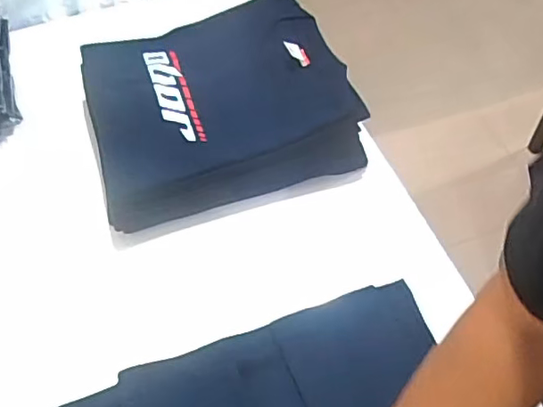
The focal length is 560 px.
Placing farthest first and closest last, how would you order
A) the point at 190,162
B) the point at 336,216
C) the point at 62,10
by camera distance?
the point at 62,10 > the point at 336,216 > the point at 190,162

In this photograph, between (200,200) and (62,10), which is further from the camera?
(62,10)

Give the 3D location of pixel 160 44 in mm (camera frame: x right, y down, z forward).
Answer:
(-164, -234, 799)

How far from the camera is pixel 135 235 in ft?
2.286

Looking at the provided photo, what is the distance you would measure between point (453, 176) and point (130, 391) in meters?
1.430

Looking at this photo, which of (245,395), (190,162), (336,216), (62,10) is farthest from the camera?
(62,10)

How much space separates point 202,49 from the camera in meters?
0.786

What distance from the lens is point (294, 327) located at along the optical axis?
61.2 centimetres

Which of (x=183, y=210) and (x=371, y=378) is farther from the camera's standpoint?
(x=183, y=210)

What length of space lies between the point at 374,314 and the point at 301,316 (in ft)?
0.257

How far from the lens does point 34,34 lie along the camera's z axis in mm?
960

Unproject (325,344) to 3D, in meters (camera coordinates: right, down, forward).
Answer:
(0.057, 0.150, 0.612)

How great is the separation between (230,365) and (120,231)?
0.716ft

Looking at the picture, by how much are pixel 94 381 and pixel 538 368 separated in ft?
1.716

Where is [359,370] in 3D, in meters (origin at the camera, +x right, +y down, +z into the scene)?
(0.092, 0.177, 0.610)

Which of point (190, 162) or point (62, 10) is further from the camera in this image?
point (62, 10)

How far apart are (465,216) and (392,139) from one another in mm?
341

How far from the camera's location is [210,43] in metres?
0.791

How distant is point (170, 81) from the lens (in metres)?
0.740

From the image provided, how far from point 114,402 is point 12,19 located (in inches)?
29.28

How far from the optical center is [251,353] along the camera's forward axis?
23.82 inches

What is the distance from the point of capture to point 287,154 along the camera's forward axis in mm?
704

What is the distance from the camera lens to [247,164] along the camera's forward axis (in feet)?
2.305
